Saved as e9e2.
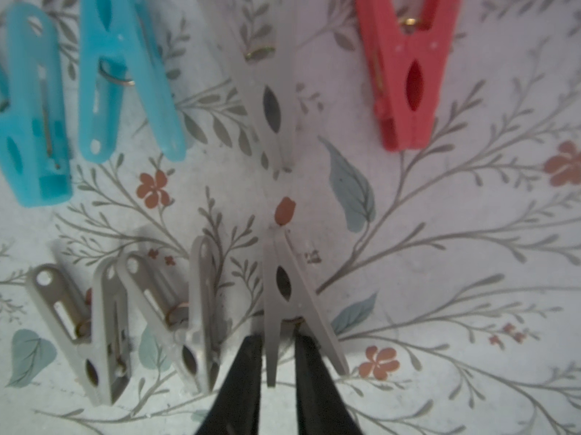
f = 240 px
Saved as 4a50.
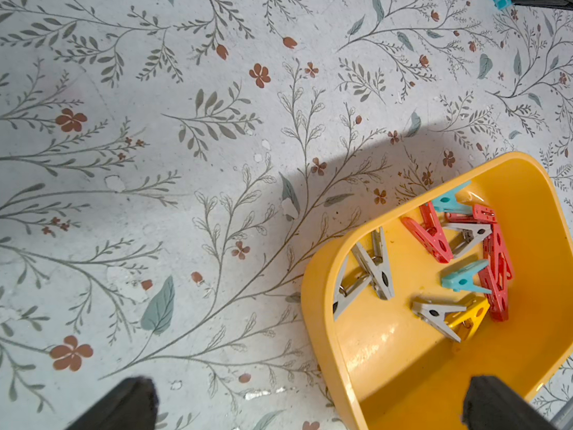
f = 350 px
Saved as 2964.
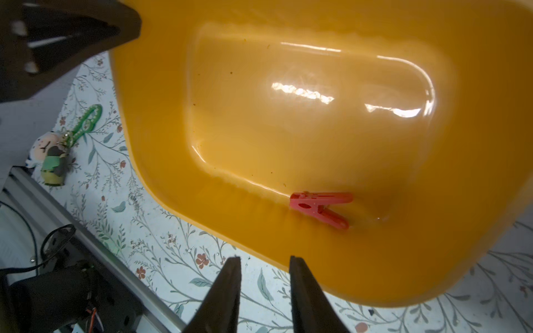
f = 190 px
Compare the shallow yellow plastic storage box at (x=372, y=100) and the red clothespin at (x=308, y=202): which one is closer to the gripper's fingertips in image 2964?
The red clothespin
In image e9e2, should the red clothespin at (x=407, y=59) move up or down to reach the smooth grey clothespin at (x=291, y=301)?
Down
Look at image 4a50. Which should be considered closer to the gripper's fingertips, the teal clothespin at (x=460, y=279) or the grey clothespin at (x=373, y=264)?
The grey clothespin
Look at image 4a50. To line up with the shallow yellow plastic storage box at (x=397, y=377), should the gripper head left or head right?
Right
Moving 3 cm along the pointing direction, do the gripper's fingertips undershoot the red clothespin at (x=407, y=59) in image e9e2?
No
